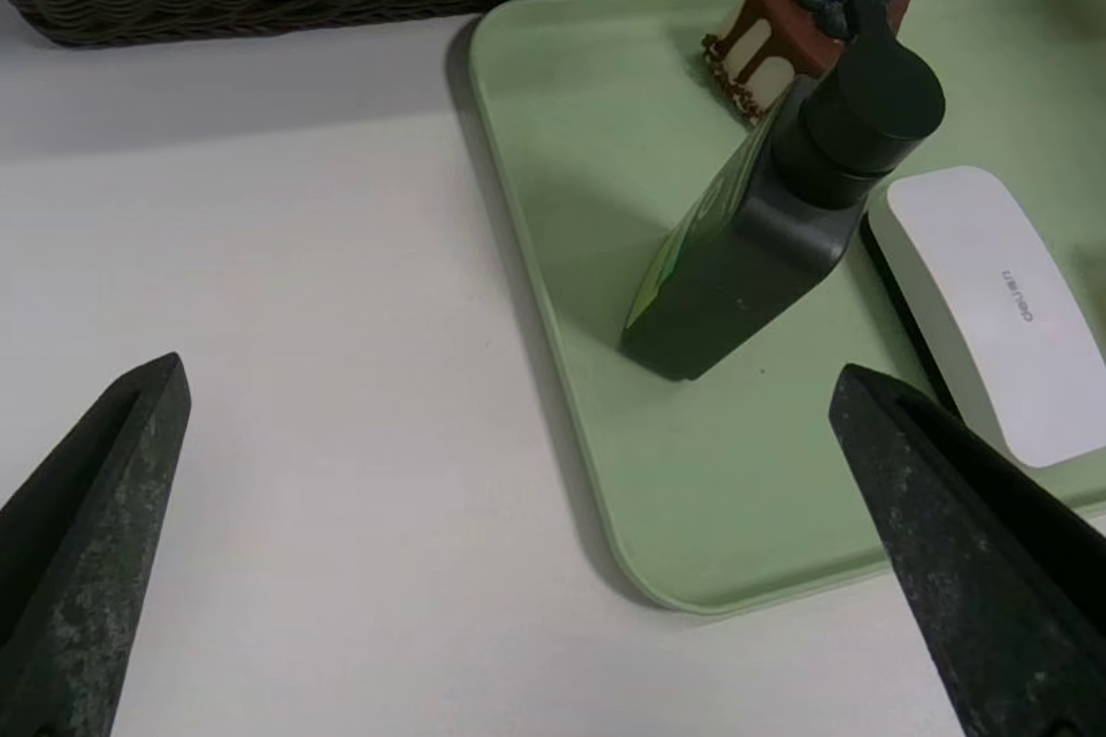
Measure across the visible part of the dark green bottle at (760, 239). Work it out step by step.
Actual span ~ 13.8 cm
Opposite edges: (657, 371), (908, 50)
Span in pixels = sqrt((908 - 657)**2 + (371 - 50)**2) = 407 px
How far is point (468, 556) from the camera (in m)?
0.308
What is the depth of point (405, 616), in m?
0.298
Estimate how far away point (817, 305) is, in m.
0.364
